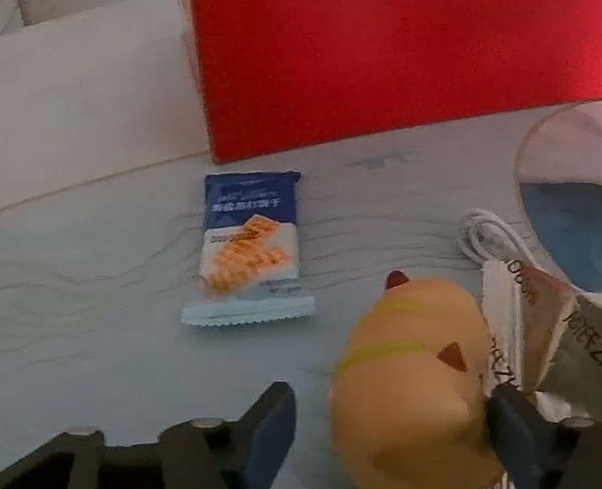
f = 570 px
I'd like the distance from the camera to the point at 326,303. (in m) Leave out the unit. 0.223
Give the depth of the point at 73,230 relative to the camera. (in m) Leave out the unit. 0.266
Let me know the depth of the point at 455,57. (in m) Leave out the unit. 0.284
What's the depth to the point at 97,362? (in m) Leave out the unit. 0.208
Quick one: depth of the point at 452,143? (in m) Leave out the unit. 0.299
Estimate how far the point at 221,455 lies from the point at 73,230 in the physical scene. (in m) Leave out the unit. 0.199
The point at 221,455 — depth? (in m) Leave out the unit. 0.098
